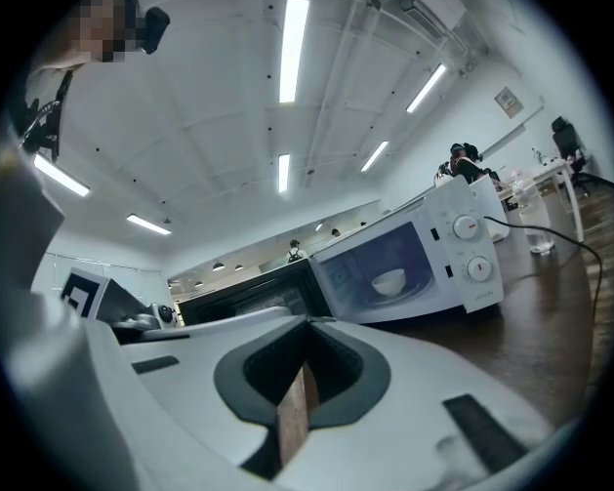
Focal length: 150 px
Where along the depth axis is the point at (275, 155), counting from the camera? Give it in m.
=> 3.01
Looking at this photo, would you say the point at (226, 180) is nearer to the camera than the point at (224, 203)?
=> Yes
Depth reading at the point at (378, 129)? Give it in m.
=> 2.88
Figure out whether the point at (350, 283) or the point at (250, 153) is nearer the camera.
=> point at (350, 283)
How far does the point at (404, 263) lie from the point of view of this shot? Give it in m.
=> 0.49
